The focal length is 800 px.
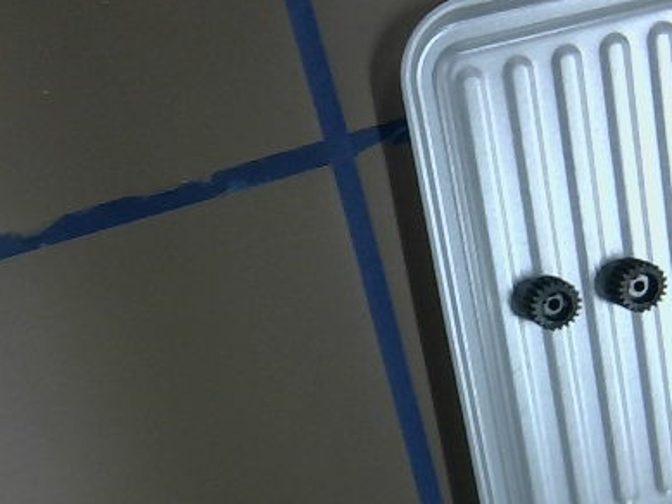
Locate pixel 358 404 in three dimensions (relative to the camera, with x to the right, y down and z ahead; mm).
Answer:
(10, 66, 341)

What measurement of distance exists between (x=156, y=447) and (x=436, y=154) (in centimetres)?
16.8

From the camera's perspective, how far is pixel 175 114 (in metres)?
0.31

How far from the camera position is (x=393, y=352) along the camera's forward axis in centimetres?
34.0

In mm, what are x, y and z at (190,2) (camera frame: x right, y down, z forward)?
(-55, -93, 308)

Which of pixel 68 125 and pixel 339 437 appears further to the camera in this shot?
pixel 339 437

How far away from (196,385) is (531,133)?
17.2cm

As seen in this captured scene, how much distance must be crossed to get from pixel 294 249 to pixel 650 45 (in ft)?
0.54

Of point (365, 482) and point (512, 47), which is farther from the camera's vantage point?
point (365, 482)

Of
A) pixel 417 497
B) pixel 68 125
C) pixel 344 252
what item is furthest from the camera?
pixel 417 497

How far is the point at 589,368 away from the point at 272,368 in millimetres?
138

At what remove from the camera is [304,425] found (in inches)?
13.38

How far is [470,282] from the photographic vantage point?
0.34m

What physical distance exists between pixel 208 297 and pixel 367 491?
11.1 cm

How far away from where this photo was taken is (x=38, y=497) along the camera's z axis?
331 millimetres

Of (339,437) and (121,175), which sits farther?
(339,437)

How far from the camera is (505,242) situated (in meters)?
0.34

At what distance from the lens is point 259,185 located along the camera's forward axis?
0.32m

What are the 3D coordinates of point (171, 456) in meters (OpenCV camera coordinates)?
(-0.070, 0.087, 0.335)

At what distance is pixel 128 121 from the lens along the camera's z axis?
1.024ft

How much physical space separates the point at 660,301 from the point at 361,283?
12.4 centimetres

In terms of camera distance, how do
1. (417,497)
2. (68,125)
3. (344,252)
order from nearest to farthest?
(68,125)
(344,252)
(417,497)

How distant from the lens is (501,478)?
1.156 feet
